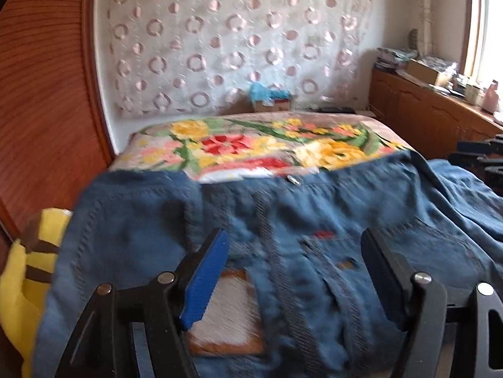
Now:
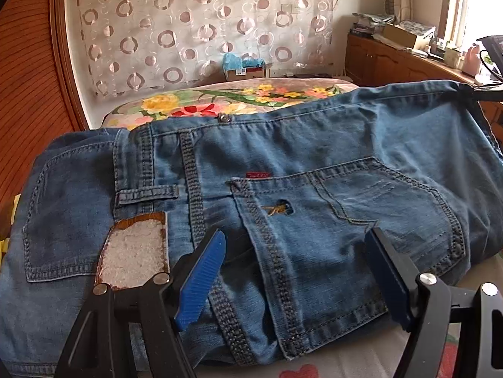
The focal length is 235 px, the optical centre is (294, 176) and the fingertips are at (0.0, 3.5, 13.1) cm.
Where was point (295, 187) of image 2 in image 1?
[357, 247]
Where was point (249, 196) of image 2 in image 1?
[320, 254]
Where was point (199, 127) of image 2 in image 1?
[273, 189]
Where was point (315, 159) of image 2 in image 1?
[368, 219]
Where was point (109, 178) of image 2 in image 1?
[179, 229]
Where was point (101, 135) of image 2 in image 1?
[162, 179]
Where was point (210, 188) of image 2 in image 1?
[286, 247]
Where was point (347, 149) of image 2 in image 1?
[395, 209]
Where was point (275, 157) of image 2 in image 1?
[337, 217]
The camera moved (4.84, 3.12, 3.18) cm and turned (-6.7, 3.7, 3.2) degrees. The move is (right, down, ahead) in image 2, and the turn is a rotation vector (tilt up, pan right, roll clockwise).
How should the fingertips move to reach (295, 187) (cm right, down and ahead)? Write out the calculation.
Same point in image 1: (357, 247)
Lens distortion: too large to triangulate
Depth ≈ 18.9 cm
Right of the camera = (x - centre x) · depth / focal length = (295 - 294) · 18.9 / 235 = 0.1 cm
Down from the camera = (y - centre y) · depth / focal length = (187 - 176) · 18.9 / 235 = 0.9 cm
From the fingertips = (right, down, depth) - fingertips = (0.1, 0.9, 18.9) - (0.0, 3.5, 13.1) = (0.1, -2.6, 5.8) cm
Would the fingertips close on that exact spot? no
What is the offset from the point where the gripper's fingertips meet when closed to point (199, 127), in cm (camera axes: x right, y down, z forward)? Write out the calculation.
Same point in image 1: (273, 189)
Lens distortion: too large to triangulate
Depth ≈ 19.3 cm
Right of the camera ≈ -8.4 cm
Down from the camera ≈ -4.3 cm
From the fingertips = (right, down, depth) - fingertips = (-8.4, -4.3, 19.3) - (0.0, 3.5, 13.1) = (-8.4, -7.8, 6.2) cm
Would the fingertips close on that exact spot? no
